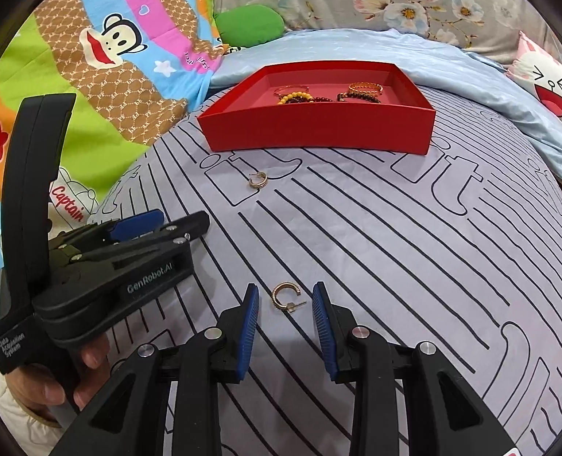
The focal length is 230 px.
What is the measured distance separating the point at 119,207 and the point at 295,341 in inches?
10.40

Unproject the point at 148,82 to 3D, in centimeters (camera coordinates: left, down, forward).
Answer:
(29.9, -33.0, 36.6)

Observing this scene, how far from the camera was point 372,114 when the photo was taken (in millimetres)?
168

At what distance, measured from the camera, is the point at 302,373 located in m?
0.102

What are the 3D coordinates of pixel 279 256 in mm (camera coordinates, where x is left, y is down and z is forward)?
(1, 19, 152)

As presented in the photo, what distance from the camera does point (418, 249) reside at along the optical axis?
0.433 feet

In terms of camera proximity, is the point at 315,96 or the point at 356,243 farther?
the point at 315,96

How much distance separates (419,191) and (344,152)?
3.23 inches

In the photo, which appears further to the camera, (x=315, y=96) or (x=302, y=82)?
(x=302, y=82)

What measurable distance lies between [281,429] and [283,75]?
480mm

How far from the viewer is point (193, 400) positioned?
0.045 metres

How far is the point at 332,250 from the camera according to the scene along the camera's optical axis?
0.482 ft

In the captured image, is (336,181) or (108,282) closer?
(108,282)

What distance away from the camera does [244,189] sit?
0.201 meters

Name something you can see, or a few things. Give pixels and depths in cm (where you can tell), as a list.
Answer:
- gold hoop earring (284, 298)
- shallow red cardboard box (319, 134): 20.3 cm

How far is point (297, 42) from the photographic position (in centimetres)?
61.9

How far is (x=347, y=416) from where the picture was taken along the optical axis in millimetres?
82

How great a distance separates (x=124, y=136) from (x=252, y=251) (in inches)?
15.83
